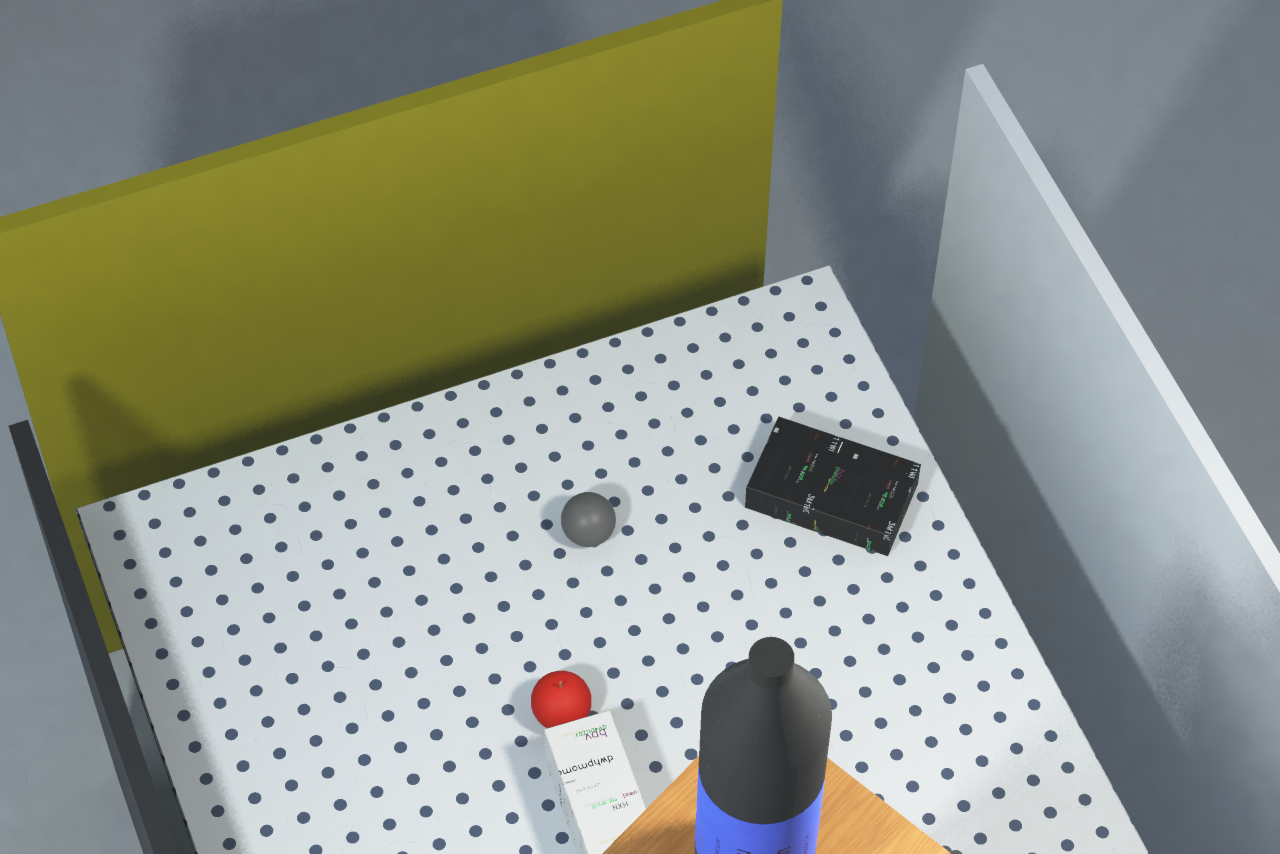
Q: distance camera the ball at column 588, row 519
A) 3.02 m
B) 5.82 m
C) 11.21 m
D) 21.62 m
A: A
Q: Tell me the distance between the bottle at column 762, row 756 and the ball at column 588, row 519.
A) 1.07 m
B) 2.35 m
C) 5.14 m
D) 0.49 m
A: A
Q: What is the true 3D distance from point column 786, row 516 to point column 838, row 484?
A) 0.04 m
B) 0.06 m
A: B
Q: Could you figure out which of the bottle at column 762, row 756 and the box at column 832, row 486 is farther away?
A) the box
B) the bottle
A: A
